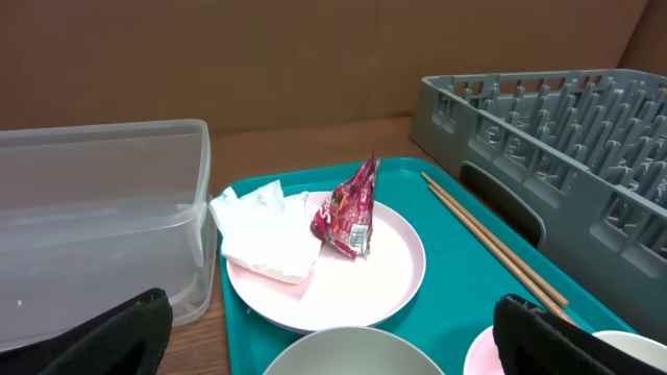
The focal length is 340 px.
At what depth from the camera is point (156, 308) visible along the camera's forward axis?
0.088 metres

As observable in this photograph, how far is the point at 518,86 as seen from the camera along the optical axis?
0.609 metres

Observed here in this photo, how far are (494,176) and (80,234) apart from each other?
41.7 cm

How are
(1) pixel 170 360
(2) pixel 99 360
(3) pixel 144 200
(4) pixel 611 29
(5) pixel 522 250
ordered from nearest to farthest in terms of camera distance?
(2) pixel 99 360 < (1) pixel 170 360 < (5) pixel 522 250 < (3) pixel 144 200 < (4) pixel 611 29

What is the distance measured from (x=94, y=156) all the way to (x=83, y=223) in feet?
0.253

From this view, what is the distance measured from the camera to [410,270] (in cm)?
31.8

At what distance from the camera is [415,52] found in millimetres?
627

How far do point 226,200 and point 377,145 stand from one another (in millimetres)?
314

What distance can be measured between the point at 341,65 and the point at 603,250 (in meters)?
0.462

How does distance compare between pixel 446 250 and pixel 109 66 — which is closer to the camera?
pixel 446 250

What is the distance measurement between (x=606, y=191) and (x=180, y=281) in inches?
14.37

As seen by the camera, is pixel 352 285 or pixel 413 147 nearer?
pixel 352 285

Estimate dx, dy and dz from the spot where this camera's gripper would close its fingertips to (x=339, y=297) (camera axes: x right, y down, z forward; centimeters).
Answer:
(0.4, 6.2, 20.1)

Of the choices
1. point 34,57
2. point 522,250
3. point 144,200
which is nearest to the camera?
point 522,250

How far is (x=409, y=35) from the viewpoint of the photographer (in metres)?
0.607

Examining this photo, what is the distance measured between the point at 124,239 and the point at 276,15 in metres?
0.432

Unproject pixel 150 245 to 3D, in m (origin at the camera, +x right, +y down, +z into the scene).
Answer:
(-0.124, 0.038, 0.225)

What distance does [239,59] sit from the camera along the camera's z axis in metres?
0.539

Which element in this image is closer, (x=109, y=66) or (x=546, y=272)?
(x=546, y=272)

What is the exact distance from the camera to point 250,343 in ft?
0.857

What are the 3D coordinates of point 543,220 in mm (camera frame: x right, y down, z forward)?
(221, 34, 356)

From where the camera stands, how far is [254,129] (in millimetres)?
606

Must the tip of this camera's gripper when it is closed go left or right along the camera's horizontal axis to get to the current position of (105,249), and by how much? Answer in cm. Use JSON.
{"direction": "left", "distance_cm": 14.8}

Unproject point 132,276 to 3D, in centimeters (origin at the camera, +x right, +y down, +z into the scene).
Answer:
(-14.3, 6.2, 23.7)

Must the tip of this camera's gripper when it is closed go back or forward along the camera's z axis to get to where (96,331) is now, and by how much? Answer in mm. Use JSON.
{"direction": "back", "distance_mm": 28}

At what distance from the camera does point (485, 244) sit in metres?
0.364

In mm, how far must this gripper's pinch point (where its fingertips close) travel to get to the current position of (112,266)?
200
